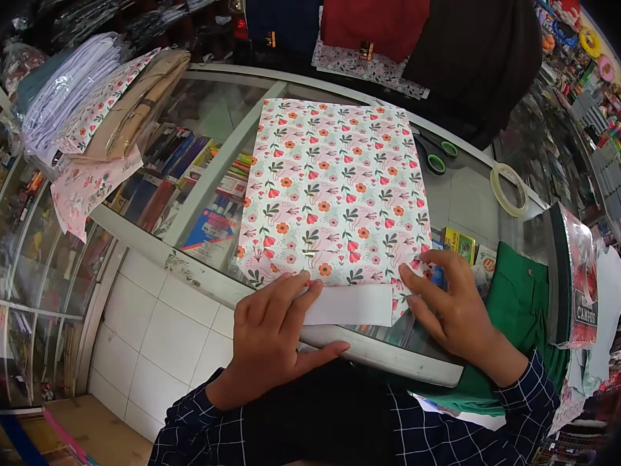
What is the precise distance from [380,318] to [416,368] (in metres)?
0.075

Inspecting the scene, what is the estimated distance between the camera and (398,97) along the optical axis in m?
1.496

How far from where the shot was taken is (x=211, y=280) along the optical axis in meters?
0.234

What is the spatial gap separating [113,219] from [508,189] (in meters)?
0.648

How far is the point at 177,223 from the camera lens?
0.261 meters

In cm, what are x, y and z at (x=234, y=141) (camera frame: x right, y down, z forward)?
(-10.6, -13.0, 30.6)

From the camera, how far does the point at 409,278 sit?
0.785 feet

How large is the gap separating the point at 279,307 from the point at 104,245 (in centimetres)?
156.7

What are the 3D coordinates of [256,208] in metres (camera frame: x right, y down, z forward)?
(-0.061, -0.028, 0.265)

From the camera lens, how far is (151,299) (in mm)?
1239

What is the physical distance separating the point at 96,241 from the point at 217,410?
1521 mm

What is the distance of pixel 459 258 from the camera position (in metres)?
0.205

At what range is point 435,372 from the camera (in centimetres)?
21.0

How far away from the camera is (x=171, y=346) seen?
118.8 centimetres

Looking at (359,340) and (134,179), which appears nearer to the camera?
(359,340)

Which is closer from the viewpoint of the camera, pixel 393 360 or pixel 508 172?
pixel 393 360

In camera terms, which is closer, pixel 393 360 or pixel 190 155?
pixel 393 360

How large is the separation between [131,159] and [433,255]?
1.420 feet

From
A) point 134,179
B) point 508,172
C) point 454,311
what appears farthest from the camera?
point 134,179

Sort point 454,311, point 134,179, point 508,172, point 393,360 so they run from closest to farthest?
point 454,311 → point 393,360 → point 508,172 → point 134,179

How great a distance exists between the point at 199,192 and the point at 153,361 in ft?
4.834

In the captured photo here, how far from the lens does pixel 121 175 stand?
274 millimetres

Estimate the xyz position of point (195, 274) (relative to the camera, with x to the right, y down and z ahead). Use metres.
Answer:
(-0.125, 0.045, 0.236)
